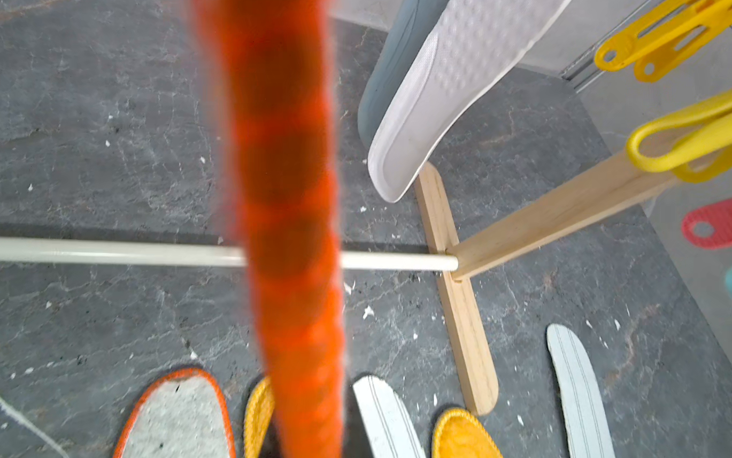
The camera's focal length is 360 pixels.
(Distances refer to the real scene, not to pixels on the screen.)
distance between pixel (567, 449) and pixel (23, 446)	0.40m
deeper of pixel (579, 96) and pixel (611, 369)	pixel (579, 96)
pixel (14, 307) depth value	0.20m
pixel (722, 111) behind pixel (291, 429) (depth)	0.08m
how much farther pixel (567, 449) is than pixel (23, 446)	0.18m
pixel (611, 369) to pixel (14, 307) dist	0.52m
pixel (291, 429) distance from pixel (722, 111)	0.18m
